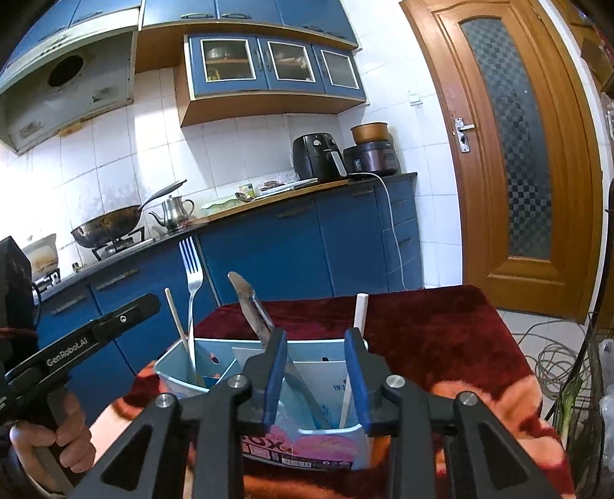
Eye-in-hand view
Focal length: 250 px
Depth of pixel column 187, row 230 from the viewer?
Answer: Somewhere near 26.3 inches.
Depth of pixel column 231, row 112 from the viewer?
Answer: Somewhere near 44.2 inches.
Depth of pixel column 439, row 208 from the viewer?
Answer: Somewhere near 51.2 inches.
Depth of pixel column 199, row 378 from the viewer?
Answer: Somewhere near 8.8 inches.
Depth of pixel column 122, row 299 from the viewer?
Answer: Somewhere near 22.5 inches.
